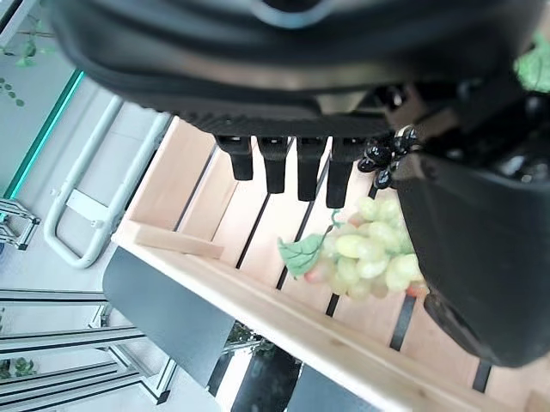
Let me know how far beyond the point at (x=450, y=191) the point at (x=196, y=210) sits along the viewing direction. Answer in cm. Approximately 26.7 cm.
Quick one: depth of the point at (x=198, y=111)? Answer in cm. Approximately 6.1 cm.
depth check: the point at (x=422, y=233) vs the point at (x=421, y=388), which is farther The point at (x=421, y=388).
